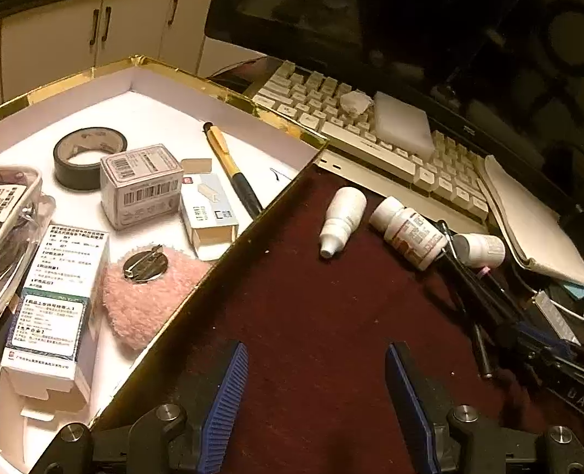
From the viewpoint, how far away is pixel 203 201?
20.8cm

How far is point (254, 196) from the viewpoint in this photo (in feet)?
0.78

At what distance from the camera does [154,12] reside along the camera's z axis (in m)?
1.00

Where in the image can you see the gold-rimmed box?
(62, 87)

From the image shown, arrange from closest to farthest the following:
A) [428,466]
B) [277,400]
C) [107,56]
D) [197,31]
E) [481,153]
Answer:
[428,466] < [277,400] < [481,153] < [107,56] < [197,31]

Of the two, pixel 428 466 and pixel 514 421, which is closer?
pixel 428 466

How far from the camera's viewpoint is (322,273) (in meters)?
0.22

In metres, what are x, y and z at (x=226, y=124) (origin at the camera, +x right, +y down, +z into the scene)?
(-0.061, -0.104, 0.295)

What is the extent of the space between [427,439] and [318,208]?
8.43 inches

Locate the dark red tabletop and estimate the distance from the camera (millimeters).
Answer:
[319, 328], 190 millimeters

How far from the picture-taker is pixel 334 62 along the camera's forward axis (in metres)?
0.36

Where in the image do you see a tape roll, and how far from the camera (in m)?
(87, 157), 0.222 m

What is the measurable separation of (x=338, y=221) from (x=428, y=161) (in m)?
0.17

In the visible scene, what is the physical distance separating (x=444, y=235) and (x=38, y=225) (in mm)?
273

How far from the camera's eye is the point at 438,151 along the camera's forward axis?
35.8 centimetres

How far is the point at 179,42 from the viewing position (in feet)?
4.24

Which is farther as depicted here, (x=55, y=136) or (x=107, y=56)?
(x=107, y=56)

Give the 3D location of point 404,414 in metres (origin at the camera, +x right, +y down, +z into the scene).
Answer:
(0.032, 0.051, 0.085)

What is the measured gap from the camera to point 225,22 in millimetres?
351

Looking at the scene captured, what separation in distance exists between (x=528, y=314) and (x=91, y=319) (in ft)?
1.08
